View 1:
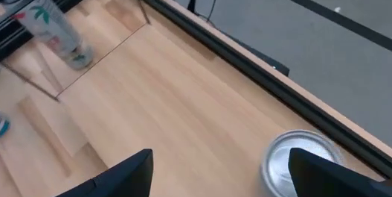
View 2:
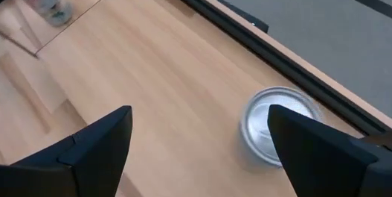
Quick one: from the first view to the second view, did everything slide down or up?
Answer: up
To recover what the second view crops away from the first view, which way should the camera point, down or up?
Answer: up
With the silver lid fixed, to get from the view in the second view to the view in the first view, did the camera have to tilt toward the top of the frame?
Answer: yes
